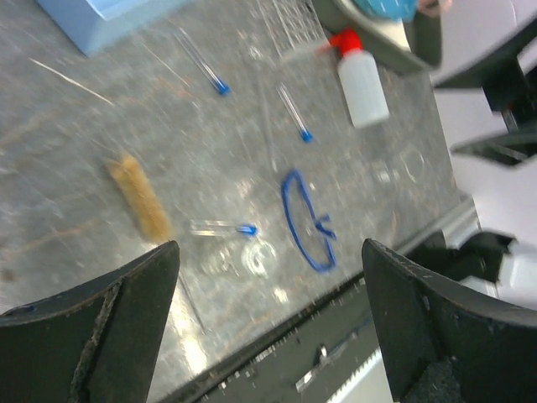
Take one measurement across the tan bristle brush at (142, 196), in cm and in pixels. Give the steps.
True size ~ 2.5 cm
Endpoints: (130, 204), (153, 191)
Size in pixels = sqrt((153 - 130)**2 + (204 - 191)**2) = 26 px
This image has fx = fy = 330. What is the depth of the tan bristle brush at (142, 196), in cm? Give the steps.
Depth = focal length * true size / size in pixels = 330 * 2.5 / 26 = 31.7 cm
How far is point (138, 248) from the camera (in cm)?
32.1
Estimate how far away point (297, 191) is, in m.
0.457
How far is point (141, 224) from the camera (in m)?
0.325
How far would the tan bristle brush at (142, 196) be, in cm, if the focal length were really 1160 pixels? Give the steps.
Depth = focal length * true size / size in pixels = 1160 * 2.5 / 26 = 111.5 cm
